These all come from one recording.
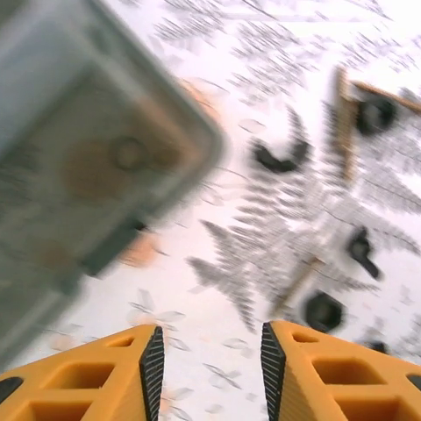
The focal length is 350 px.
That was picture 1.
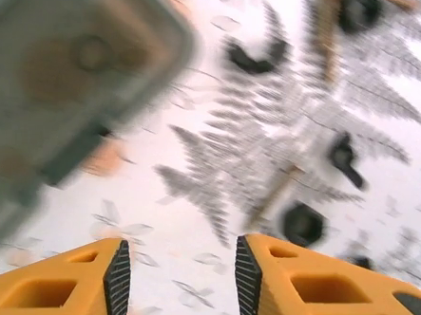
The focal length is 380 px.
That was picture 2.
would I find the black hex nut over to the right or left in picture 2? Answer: Right
